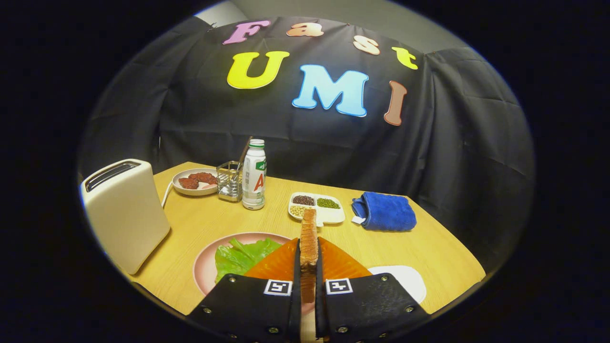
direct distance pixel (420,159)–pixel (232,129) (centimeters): 107
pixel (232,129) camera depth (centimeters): 69
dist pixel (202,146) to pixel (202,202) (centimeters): 51
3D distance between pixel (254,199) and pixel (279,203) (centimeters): 9
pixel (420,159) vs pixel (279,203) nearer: pixel (279,203)
